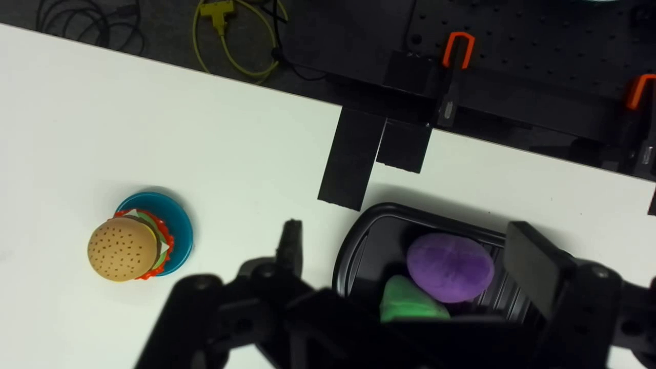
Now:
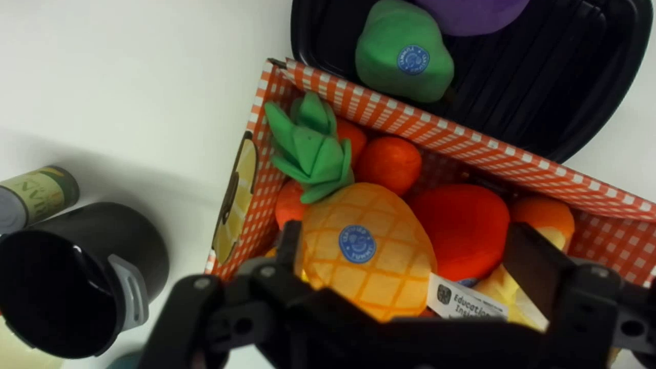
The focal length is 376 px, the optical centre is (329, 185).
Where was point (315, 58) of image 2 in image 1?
hidden
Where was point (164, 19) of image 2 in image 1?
hidden
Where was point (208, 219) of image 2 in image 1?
out of view
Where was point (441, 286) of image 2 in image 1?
out of view
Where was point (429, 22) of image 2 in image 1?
[428, 307]
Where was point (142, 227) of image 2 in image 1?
out of view
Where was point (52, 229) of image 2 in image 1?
out of view
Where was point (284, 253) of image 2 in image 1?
on the gripper
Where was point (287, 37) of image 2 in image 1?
hidden
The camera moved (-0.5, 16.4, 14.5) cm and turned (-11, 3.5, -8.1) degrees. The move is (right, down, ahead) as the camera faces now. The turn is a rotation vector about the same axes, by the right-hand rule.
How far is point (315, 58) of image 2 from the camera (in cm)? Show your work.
Same point in image 1: hidden, so can't triangulate
Depth ~ 29.6 cm
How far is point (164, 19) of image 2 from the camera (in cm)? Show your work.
Same point in image 1: hidden, so can't triangulate
Depth ~ 30.7 cm
